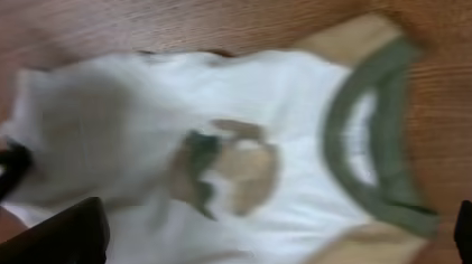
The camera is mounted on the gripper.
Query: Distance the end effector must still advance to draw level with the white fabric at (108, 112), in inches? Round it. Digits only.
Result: 7
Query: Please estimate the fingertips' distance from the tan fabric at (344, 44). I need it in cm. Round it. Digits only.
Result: 16
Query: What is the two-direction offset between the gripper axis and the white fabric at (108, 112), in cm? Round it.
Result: 15 left, then 7 down
